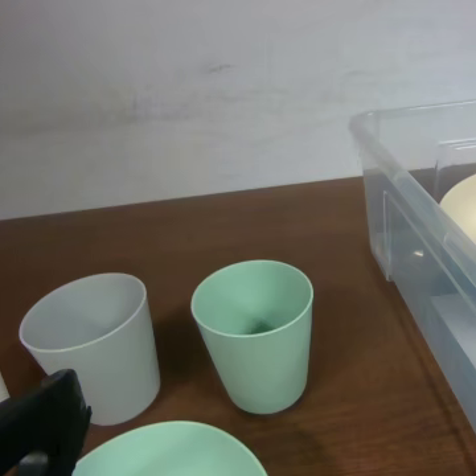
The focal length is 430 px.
(1) Longest side of the mint-green cup seen at x=254, y=298 — how long? Reply in plain English.
Solution: My estimate is 0.101 m.
(2) The mint-green cup seen at x=254, y=298 — how wide is it in reality? Reply in plain English.
Solution: Roughly 0.065 m.
(3) Find the depth of the mint-green cup seen at x=254, y=298. Reply in plain English.
Solution: It's about 0.315 m away.
(4) Based on this photo, what's the distance between the white cup seen at x=86, y=328 and the mint-green cup seen at x=254, y=298? Reply in plain English.
Solution: roughly 0.124 m
